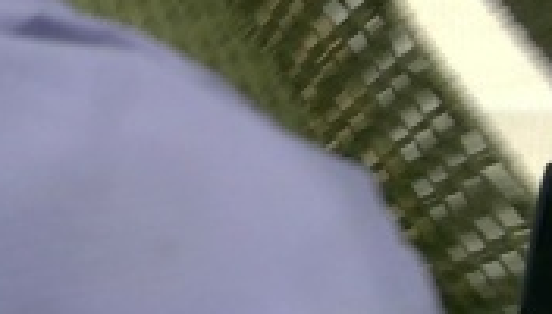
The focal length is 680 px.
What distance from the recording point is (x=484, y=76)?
13.95 inches

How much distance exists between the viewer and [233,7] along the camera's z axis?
0.302m

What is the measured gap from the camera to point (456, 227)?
0.250 metres

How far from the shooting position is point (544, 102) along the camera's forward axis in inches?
14.29

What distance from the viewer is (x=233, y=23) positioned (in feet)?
0.977

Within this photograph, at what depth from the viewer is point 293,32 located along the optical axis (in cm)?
28.2

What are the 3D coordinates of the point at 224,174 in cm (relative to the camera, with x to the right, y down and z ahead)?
(-1.9, 0.6, 23.7)

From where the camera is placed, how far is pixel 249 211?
0.234 metres

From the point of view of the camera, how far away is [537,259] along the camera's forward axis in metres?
0.100

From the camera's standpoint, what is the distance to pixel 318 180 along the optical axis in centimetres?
25.3
